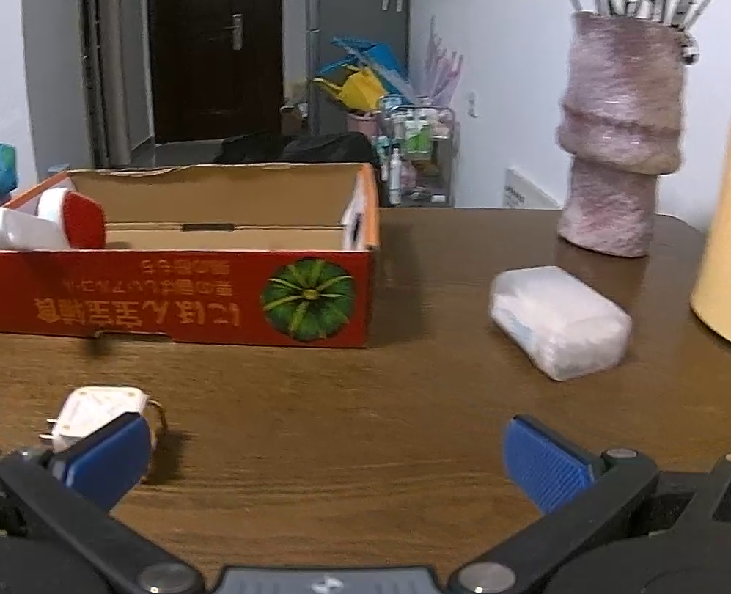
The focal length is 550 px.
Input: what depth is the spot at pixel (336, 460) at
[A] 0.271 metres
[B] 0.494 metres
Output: A
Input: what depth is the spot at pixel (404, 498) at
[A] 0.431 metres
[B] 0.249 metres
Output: B
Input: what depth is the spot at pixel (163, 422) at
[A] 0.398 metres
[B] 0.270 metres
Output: B
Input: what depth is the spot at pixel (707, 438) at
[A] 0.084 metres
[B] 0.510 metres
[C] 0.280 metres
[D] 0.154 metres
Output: C
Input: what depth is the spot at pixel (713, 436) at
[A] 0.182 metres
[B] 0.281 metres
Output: B
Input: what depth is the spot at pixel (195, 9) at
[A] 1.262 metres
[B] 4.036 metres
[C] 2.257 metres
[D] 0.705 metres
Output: B
